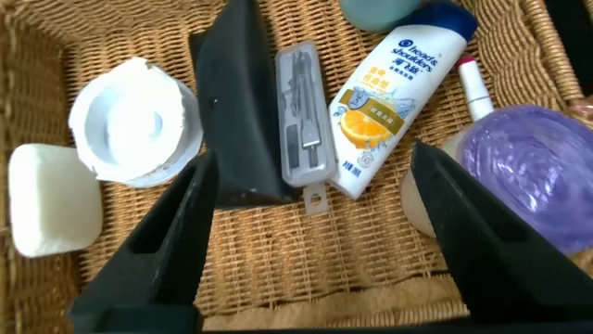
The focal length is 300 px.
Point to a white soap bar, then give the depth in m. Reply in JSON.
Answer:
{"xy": [51, 200], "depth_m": 0.222}

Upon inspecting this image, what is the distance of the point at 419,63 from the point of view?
221mm

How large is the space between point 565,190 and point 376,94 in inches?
4.96

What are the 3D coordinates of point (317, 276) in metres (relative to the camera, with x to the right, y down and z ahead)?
(0.022, 0.089, 0.241)

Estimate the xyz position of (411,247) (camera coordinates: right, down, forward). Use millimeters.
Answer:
(96, 64, 236)

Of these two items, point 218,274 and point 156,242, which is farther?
point 218,274

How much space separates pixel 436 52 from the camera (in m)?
0.224

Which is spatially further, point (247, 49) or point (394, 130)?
point (247, 49)

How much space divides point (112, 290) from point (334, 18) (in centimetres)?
27.7

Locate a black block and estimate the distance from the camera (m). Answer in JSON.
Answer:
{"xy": [235, 110], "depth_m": 0.239}

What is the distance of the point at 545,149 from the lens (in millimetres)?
123

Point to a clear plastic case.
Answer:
[304, 117]

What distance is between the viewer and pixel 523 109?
0.129 meters

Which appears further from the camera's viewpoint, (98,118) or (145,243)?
(98,118)

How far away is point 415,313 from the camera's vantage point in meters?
0.176

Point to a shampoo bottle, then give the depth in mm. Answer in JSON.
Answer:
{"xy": [394, 93], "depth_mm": 216}

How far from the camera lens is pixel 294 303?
0.238 meters

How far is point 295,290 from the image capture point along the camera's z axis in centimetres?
24.0

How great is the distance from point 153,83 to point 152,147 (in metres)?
0.053

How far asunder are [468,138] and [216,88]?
192 mm

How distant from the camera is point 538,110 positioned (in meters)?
0.127
